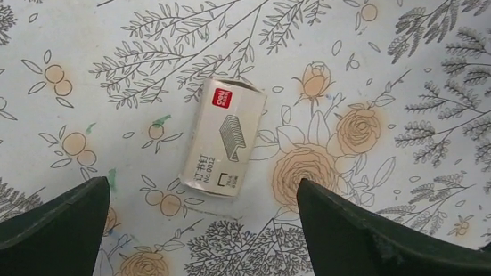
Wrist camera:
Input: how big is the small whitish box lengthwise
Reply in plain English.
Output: Looks like 5.9 cm.
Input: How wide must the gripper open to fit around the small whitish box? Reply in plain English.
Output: Roughly 3.1 cm.
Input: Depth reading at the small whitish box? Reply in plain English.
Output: Roughly 17.3 cm.
